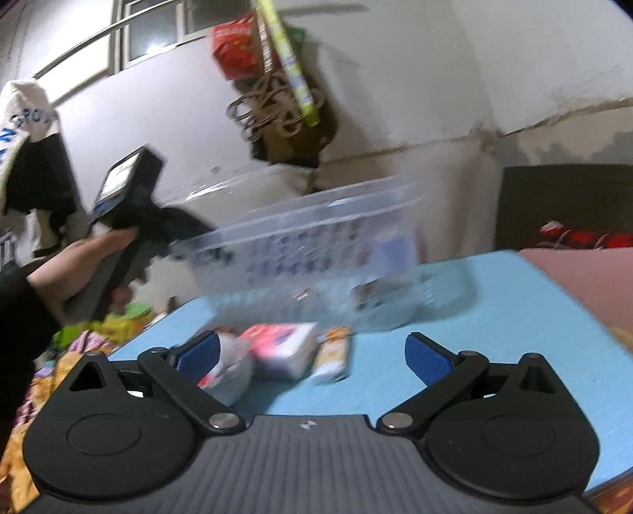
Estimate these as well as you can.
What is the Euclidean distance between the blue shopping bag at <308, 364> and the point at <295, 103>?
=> This image doesn't seem to have a blue shopping bag in it.
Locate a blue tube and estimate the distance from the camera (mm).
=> No blue tube in view, so I can't say.
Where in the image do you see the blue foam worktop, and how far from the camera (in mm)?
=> <514, 316>, 216 mm
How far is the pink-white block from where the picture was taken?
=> 224 mm.
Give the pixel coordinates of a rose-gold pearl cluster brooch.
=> There isn't a rose-gold pearl cluster brooch in this view.
